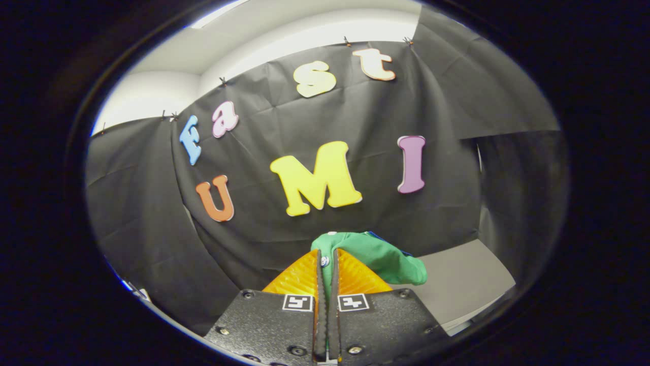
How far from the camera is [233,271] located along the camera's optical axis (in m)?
0.883

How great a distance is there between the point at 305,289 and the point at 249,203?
2.613 feet

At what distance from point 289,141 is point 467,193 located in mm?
915

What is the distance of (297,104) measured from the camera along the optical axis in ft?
2.091

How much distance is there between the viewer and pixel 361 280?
84 millimetres

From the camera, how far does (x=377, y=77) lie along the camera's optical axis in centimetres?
55.7

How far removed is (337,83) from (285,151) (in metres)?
0.429

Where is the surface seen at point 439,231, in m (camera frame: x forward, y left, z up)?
(0.682, -0.576, -0.279)

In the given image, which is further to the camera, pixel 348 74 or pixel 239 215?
pixel 239 215

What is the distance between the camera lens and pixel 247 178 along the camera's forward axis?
736 mm

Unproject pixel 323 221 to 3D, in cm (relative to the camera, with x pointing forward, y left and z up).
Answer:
(73.9, 3.0, -19.7)

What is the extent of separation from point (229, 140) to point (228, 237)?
2.181 feet

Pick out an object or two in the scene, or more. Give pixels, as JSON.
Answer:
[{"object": "green garment", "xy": [378, 256]}, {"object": "pale ceiling", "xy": [248, 24]}]

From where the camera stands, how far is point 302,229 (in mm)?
760

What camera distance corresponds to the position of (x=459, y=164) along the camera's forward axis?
58.5 cm

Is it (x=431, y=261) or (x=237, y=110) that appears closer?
(x=431, y=261)

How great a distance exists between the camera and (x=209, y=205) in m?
0.796
